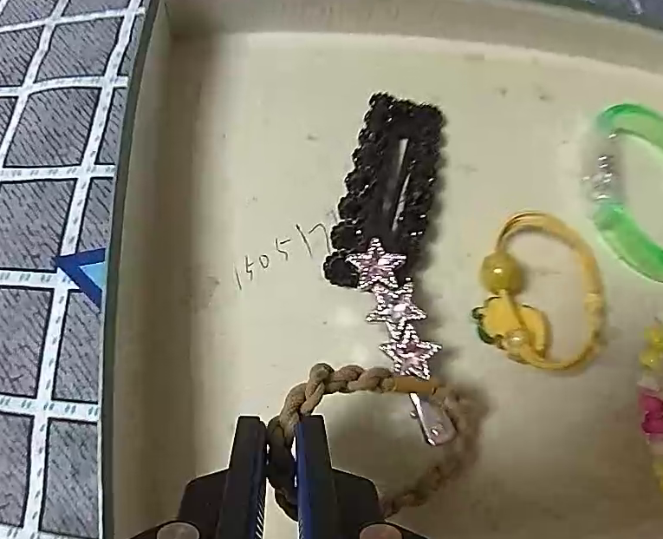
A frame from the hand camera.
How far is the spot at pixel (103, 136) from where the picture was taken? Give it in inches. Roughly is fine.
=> 7 in
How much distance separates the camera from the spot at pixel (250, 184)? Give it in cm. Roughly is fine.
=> 18 cm
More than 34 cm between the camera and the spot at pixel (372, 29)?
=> no
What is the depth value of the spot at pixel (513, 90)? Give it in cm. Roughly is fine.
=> 21 cm
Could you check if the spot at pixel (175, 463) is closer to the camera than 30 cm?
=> yes
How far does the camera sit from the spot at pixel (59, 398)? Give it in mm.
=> 151 mm
